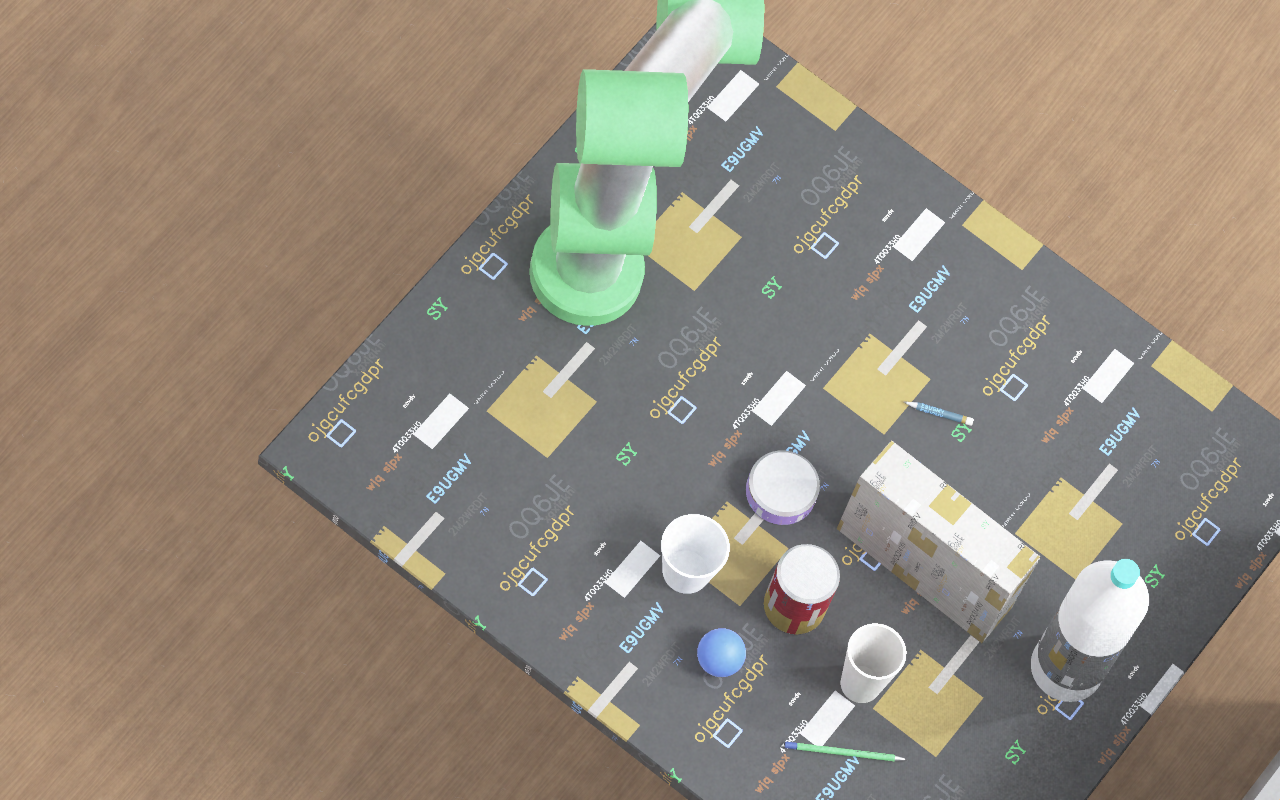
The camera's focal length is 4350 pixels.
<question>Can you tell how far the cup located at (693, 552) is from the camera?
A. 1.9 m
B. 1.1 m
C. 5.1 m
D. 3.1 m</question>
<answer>C</answer>
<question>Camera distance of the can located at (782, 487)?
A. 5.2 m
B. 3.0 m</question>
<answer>A</answer>
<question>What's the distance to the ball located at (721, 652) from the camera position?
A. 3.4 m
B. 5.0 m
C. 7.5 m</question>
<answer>B</answer>
